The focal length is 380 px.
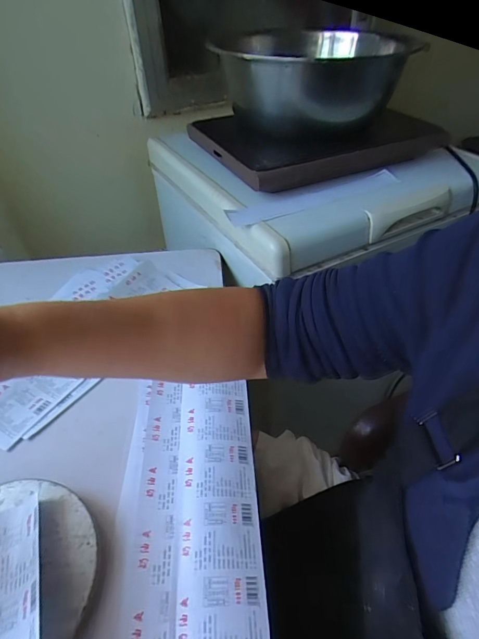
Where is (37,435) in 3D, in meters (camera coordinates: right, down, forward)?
(-0.222, 0.128, 0.413)

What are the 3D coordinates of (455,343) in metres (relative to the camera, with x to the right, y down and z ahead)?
(0.142, 0.016, 0.247)

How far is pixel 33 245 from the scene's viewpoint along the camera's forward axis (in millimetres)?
990

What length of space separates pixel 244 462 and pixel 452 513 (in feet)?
0.690

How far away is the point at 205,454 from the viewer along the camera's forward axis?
0.388m

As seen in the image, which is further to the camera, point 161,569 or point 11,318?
point 161,569

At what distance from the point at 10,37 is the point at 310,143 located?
25.31 inches

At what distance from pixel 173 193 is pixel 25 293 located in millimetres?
347

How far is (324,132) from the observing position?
647 millimetres

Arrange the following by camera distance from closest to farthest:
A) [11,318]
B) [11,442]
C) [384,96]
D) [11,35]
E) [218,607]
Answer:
[11,318] → [218,607] → [11,442] → [384,96] → [11,35]

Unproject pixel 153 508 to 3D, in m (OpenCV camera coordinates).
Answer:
(-0.081, 0.178, 0.355)

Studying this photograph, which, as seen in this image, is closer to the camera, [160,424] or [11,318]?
[11,318]

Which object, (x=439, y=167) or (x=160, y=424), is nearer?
(x=160, y=424)

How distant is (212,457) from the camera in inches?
15.17

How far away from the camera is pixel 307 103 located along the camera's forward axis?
56.1cm

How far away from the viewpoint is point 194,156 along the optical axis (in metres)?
0.690

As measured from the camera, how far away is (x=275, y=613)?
0.380 m

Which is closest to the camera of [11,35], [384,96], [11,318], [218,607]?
[11,318]

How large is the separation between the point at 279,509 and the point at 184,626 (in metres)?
0.209

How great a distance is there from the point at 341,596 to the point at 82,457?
0.303 meters

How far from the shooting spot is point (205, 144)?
66.2 cm

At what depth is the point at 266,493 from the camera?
0.483 m

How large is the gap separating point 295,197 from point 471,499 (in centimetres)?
48.4
